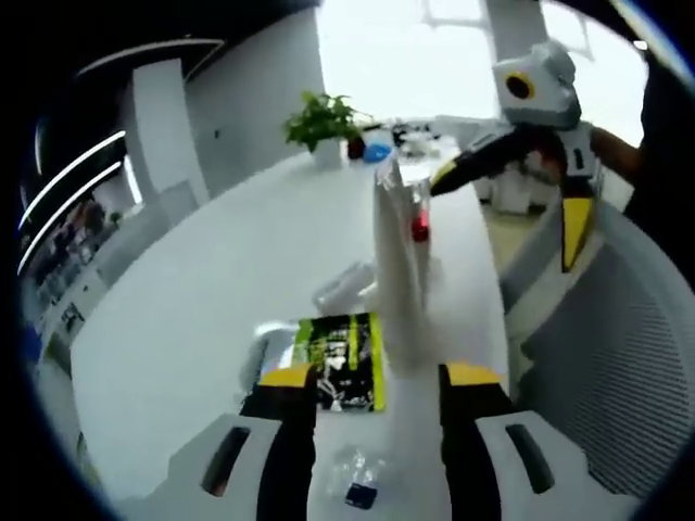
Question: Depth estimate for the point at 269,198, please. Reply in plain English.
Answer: 716 mm from the camera.

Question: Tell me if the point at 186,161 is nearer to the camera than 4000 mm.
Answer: Yep.

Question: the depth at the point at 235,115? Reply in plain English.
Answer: 2009 mm from the camera.

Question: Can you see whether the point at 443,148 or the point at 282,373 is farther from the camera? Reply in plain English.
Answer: The farther one is the point at 443,148.

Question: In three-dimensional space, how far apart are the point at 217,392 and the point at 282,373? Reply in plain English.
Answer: The distance is about 193 mm.

